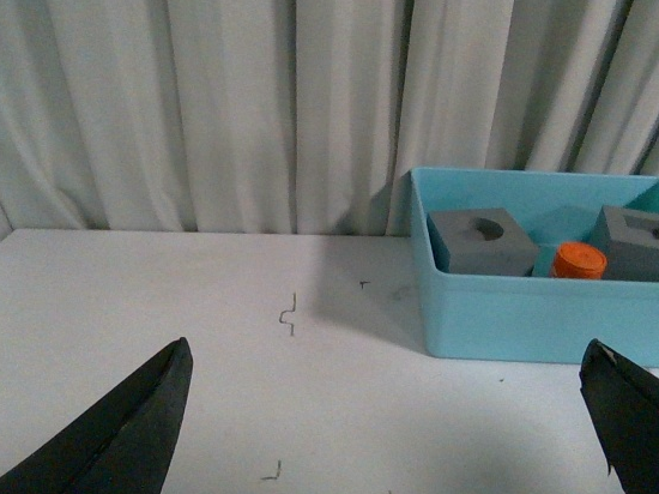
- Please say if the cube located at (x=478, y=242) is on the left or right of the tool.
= right
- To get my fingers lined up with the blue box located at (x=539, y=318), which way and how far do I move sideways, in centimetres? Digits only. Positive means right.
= 17.5
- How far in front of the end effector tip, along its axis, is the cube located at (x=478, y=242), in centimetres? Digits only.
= 34.2
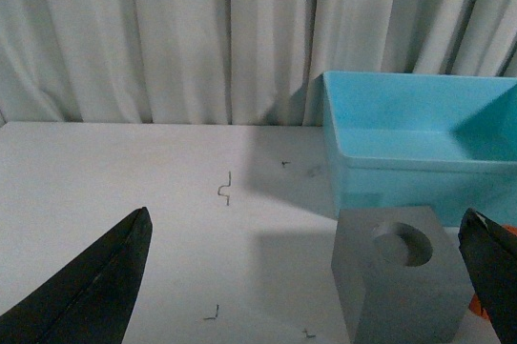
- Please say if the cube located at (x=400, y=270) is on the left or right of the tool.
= right
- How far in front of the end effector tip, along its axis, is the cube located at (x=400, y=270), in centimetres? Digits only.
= 12.9
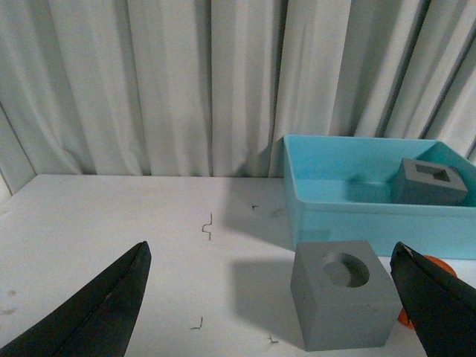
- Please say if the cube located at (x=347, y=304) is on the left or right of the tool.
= right
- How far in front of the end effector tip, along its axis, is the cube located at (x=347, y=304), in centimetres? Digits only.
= 11.3
